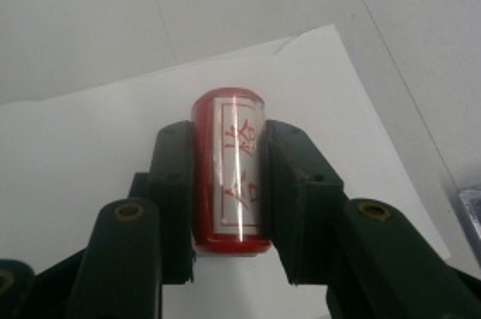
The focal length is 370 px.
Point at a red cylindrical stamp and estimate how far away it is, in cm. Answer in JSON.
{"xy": [227, 115], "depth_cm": 9.7}
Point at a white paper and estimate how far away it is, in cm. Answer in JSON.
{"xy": [66, 144], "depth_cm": 14.3}
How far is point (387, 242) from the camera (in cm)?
6.1
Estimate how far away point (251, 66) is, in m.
0.155
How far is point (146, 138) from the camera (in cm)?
14.4
